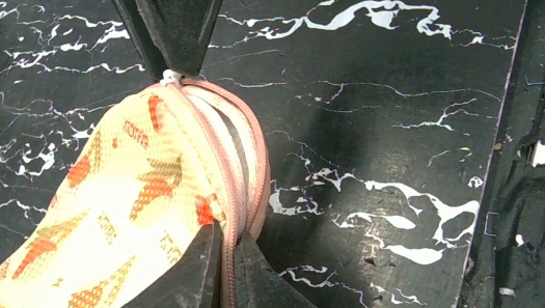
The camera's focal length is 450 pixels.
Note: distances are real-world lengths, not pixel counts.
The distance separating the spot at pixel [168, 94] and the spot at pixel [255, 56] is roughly 164 millimeters.
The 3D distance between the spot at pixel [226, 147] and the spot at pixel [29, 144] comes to 292 millimeters.
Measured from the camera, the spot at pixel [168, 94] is 173 millimeters away.
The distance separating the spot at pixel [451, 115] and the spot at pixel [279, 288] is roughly 199 millimeters.
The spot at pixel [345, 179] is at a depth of 263 millimeters.
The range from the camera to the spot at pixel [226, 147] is 156 millimeters.
